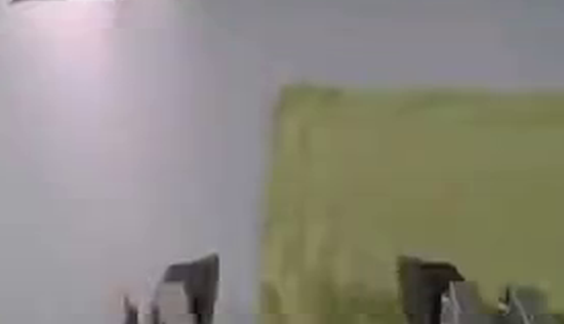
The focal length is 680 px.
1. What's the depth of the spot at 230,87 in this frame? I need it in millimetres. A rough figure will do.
The spot at 230,87 sits about 506 millimetres away.
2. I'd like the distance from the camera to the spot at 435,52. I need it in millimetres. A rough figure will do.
Looks like 536 millimetres.
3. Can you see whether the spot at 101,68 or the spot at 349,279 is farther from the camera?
The spot at 101,68, it's more distant.
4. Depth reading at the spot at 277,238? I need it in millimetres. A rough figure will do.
The camera is 357 millimetres from the spot at 277,238.
